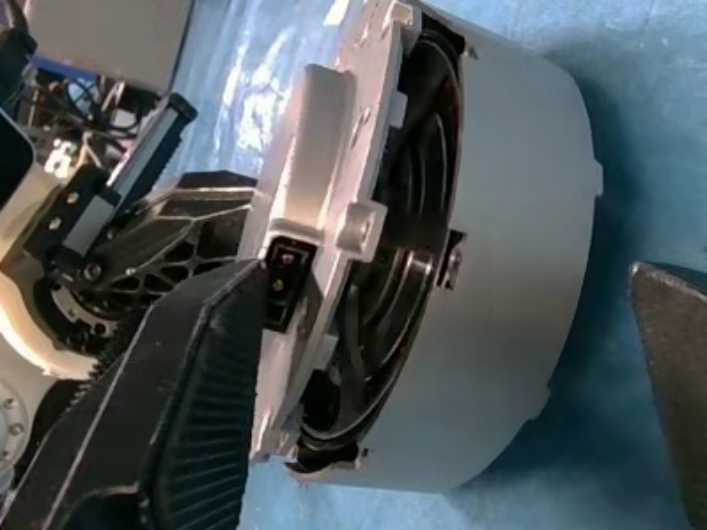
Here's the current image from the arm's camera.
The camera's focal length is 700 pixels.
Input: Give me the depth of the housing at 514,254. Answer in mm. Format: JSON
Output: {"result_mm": 101}
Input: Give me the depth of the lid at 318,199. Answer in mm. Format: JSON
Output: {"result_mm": 114}
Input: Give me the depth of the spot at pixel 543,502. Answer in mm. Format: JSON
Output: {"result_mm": 116}
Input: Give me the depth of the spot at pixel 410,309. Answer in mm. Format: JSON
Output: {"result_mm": 105}
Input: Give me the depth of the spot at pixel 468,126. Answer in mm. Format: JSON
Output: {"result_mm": 103}
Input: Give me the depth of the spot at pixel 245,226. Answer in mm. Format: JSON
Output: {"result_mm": 152}
